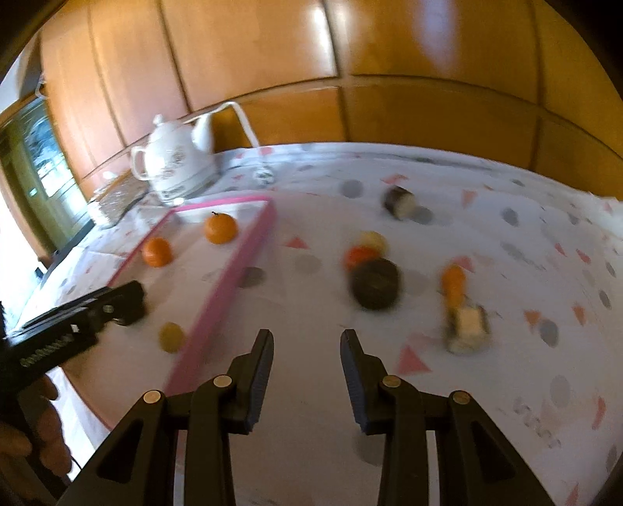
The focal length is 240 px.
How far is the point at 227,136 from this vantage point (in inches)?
18.85

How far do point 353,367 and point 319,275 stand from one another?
13.7 cm

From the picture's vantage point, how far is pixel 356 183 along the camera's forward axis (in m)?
0.30

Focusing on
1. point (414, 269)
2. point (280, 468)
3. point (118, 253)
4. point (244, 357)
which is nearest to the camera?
point (244, 357)

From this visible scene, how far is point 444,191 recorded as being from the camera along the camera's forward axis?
0.27 meters

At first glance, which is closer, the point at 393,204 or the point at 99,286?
the point at 393,204

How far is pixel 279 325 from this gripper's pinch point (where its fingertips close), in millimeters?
66

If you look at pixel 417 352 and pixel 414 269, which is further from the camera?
pixel 414 269

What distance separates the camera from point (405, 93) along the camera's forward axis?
0.997 feet

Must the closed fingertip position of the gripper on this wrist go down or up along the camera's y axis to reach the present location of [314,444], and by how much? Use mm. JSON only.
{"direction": "down", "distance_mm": 72}

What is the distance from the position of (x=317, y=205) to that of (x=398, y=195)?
10.5cm

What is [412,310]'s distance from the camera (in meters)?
0.18

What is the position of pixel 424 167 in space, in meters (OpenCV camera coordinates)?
(0.197, -0.173, 0.338)

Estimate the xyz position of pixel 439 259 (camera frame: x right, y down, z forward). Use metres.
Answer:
(0.133, -0.011, 0.214)

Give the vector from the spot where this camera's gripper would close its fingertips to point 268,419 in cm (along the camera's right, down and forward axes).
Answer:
(-2.6, 6.3, 0.8)

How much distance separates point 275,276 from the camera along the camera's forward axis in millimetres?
229

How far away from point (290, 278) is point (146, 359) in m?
0.16

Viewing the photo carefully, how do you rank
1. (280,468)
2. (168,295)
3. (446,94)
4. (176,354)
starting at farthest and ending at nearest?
(446,94)
(168,295)
(176,354)
(280,468)

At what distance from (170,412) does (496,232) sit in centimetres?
33.4

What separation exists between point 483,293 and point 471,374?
8.2 cm

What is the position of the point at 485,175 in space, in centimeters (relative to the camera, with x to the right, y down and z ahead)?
(31.1, -16.5, 30.3)

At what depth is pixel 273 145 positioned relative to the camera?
1.429 feet

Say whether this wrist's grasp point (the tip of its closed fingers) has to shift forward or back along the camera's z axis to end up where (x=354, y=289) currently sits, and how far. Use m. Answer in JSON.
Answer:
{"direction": "forward", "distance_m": 0.057}

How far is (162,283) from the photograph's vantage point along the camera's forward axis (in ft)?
0.82

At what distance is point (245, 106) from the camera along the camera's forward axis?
0.41m

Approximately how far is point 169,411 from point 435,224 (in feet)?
0.96
